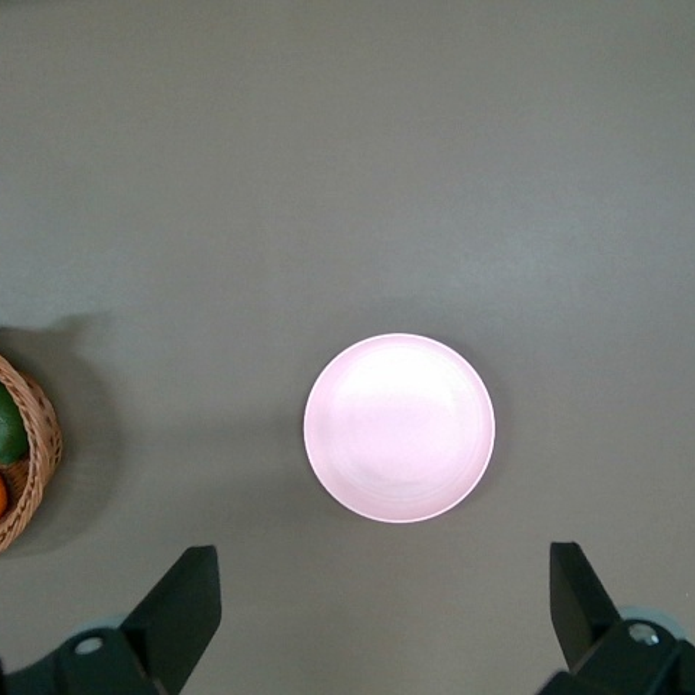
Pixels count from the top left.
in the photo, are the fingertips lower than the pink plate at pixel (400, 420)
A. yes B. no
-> A. yes
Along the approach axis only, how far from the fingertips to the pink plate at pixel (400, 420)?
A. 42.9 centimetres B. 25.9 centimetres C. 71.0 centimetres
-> A. 42.9 centimetres
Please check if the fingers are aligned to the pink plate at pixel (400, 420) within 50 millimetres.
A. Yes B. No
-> B. No
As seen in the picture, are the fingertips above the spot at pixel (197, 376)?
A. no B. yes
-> A. no
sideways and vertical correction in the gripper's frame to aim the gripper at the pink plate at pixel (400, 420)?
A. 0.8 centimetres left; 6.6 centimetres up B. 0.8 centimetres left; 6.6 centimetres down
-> B. 0.8 centimetres left; 6.6 centimetres down
